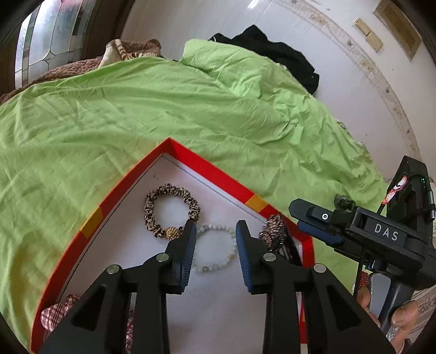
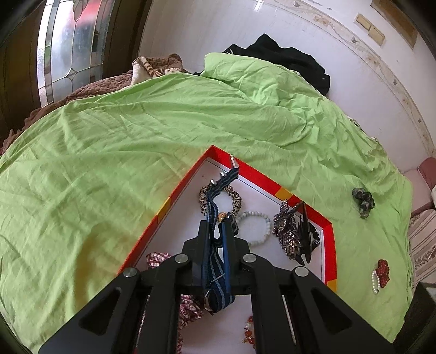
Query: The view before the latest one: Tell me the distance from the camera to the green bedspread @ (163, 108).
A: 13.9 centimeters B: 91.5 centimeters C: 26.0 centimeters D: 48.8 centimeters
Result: C: 26.0 centimeters
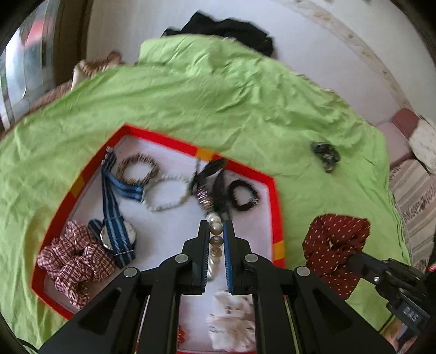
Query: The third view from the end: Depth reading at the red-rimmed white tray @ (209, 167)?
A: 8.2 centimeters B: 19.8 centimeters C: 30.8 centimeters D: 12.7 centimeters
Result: B: 19.8 centimeters
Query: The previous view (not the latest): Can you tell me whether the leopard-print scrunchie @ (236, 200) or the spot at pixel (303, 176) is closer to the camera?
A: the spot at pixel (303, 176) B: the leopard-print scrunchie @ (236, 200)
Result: B: the leopard-print scrunchie @ (236, 200)
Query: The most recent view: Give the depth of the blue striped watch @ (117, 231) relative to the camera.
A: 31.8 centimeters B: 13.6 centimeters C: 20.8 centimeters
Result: B: 13.6 centimeters
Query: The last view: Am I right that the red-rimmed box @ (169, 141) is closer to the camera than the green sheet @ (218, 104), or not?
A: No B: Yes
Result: B: Yes
